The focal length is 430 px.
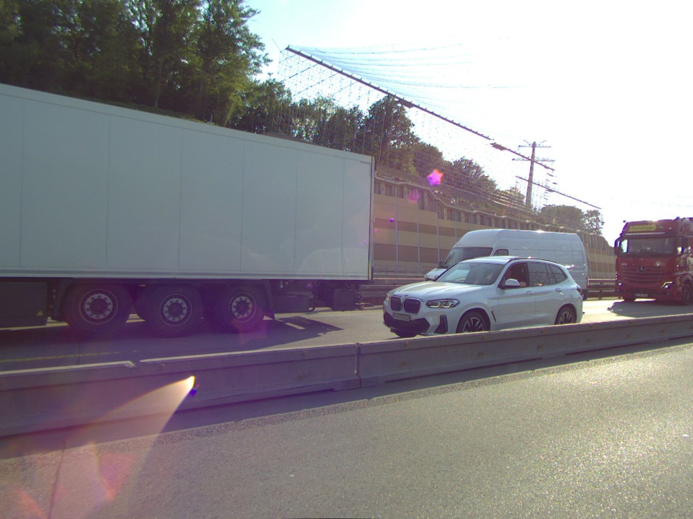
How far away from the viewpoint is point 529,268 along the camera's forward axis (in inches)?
345

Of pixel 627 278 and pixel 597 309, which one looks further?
pixel 627 278

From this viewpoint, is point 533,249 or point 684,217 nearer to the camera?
point 533,249

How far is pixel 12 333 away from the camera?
7.44 meters

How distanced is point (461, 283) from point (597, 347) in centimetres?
273

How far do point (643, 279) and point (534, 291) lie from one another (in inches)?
594

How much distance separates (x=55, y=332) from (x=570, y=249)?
15669mm

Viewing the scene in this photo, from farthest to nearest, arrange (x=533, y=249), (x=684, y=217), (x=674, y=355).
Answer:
1. (x=684, y=217)
2. (x=533, y=249)
3. (x=674, y=355)

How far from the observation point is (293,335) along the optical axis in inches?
328

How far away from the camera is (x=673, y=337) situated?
9.69 metres

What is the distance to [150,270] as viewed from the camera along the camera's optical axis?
7642 millimetres

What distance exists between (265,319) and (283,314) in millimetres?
1444

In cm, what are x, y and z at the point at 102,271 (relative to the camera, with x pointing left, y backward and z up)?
(419, -719, -20)

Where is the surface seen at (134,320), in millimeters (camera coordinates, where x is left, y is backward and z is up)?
(4731, -9345, -1310)

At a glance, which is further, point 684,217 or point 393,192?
point 393,192

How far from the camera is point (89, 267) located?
709cm

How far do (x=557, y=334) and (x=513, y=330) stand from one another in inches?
51.5

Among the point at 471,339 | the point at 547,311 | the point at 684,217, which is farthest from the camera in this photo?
the point at 684,217

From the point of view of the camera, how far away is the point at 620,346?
8353 mm

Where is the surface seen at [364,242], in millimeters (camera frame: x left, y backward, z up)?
(-422, -10224, 389)

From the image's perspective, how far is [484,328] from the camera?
21.3 ft

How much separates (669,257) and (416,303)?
17.3 meters

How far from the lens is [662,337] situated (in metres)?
9.61
